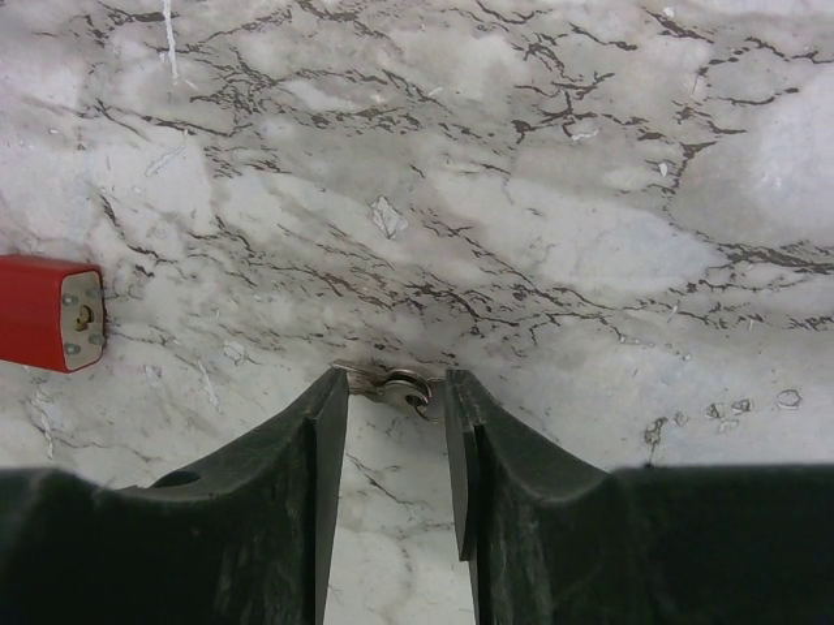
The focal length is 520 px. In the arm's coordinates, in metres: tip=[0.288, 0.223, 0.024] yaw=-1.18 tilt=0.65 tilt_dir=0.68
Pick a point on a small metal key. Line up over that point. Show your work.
Small metal key: at (398, 383)
Spot straight below the gripper: (402, 367)
Error right in the picture ~ -0.001 m
Error up in the picture ~ -0.004 m
Picture right, in the arm's axes = (cos(yaw), sin(yaw)) = (cos(-1.18), sin(-1.18)) = (0.381, -0.925)
Picture up, in the arm's axes = (-sin(yaw), cos(yaw)) = (0.925, 0.381)
Move = error right * picture right + error up * picture up = -0.001 * (0.381, -0.925) + (-0.004) * (0.925, 0.381) = (-0.004, -0.001) m
Goal = tip + move = (0.288, 0.223) + (-0.004, -0.001) = (0.284, 0.222) m
Length of the move = sqrt((-0.004)**2 + (-0.001)**2) = 0.004 m
Lined up to begin with (within 0.02 m)? 0.004 < 0.02, so yes
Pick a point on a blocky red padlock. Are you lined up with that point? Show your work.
Blocky red padlock: at (50, 313)
Spot straight below the gripper: (402, 367)
Error right in the picture ~ -0.104 m
Error up in the picture ~ 0.018 m
Picture right, in the arm's axes = (cos(yaw), sin(yaw)) = (cos(-1.18), sin(-1.18)) = (0.381, -0.925)
Picture up, in the arm's axes = (-sin(yaw), cos(yaw)) = (0.925, 0.381)
Move = error right * picture right + error up * picture up = -0.104 * (0.381, -0.925) + 0.018 * (0.925, 0.381) = (-0.023, 0.103) m
Goal = tip + move = (0.288, 0.223) + (-0.023, 0.103) = (0.265, 0.326) m
Length of the move = sqrt((-0.023)**2 + 0.103**2) = 0.106 m
Lined up (within 0.02 m)? 0.106 >= 0.02, so no
